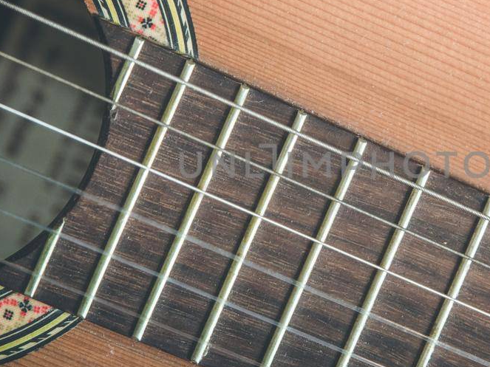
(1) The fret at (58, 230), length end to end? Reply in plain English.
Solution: 2.5 inches end to end.
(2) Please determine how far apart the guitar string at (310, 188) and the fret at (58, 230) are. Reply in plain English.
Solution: Roughly 2.3 inches in a straight line.
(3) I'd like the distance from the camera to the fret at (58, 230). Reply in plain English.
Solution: The depth is 7.2 inches.
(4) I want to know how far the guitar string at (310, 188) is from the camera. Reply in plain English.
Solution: That's 7.3 inches.
